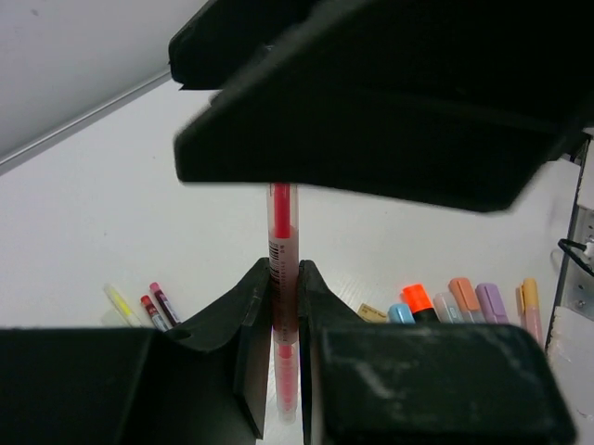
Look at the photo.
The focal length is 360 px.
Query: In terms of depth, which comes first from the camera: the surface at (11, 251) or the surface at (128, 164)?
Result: The surface at (11, 251)
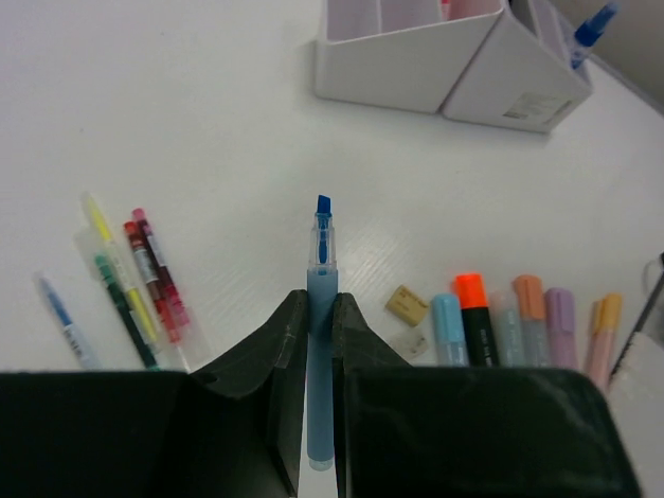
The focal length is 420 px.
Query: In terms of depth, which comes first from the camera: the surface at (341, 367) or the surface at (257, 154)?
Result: The surface at (341, 367)
